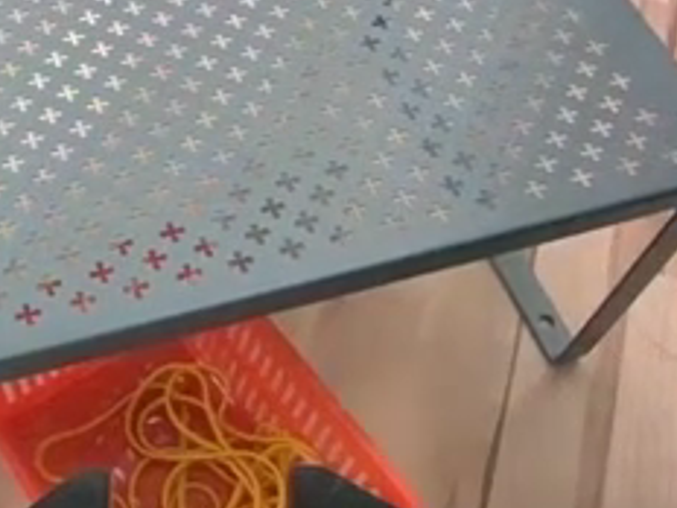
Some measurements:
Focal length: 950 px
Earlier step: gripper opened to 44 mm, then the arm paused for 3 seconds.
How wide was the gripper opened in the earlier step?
44 mm
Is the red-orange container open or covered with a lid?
Open, no lid
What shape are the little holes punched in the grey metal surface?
Small crosses, like plus signs
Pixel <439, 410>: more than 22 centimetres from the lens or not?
yes
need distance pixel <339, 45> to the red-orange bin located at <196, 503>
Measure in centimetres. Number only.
17.7
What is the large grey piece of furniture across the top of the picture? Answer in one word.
Table
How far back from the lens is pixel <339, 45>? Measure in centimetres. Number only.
32.6
